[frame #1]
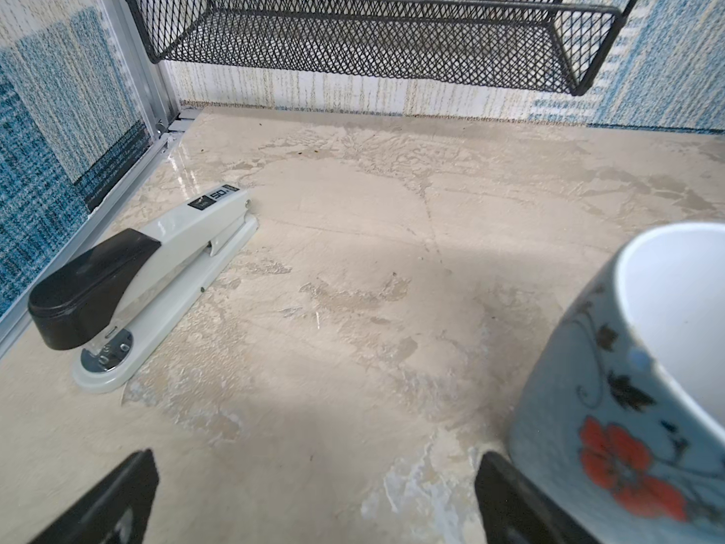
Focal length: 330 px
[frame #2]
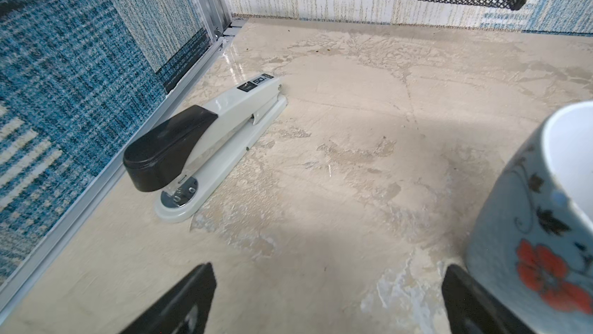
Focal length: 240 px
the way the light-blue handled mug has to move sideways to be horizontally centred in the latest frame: left.
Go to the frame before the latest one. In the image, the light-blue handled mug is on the right.
